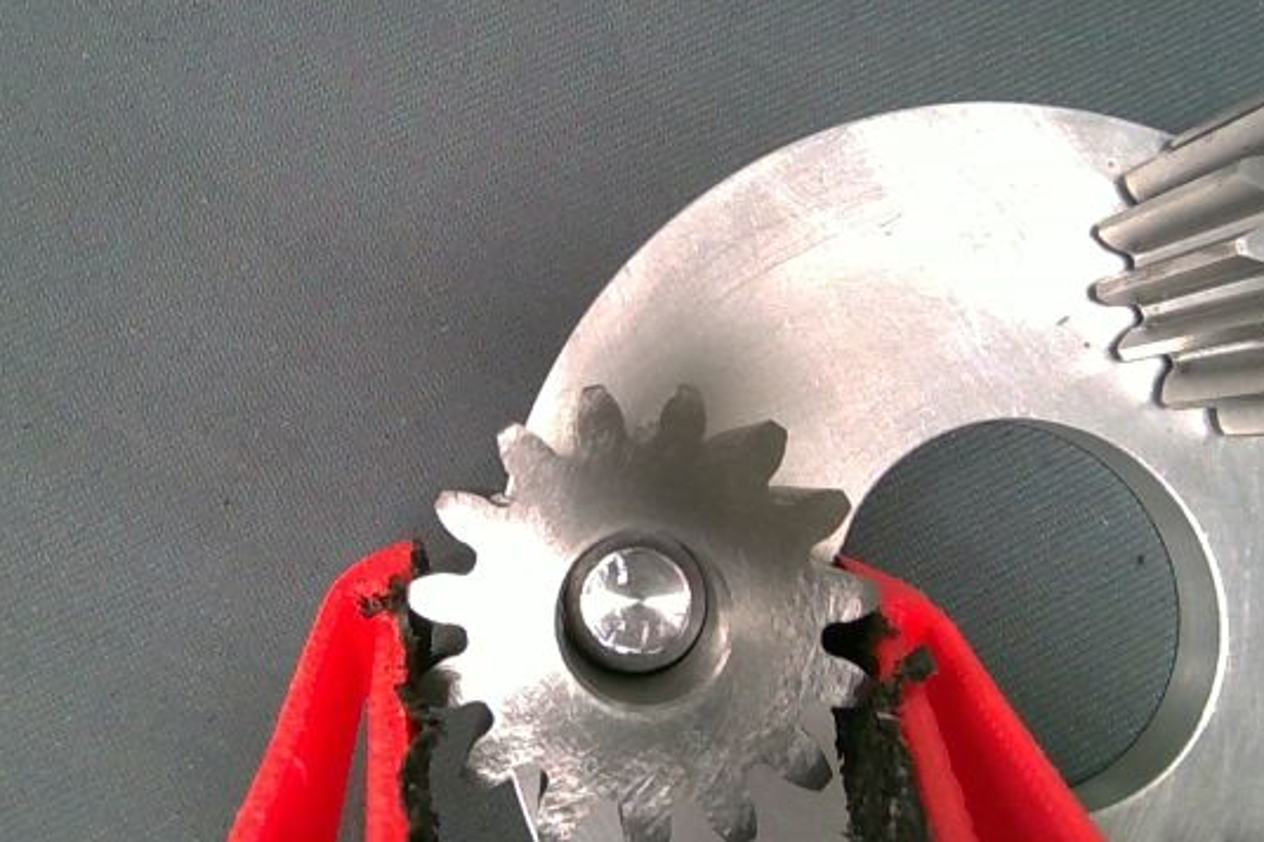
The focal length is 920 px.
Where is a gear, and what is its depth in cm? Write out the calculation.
Pixel: (652, 737)
Edges: (580, 394), (715, 829)
Apparent span = √((715 - 580)² + (829 - 394)²) = 455 px
Physical span ≈ 3.9 cm
Distance = focal length × physical span / apparent span = 920 × 3.9 / 455 = 7.9 cm
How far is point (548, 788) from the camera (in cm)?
7.8
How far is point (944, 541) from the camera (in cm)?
11.9
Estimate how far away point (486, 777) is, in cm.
7.9
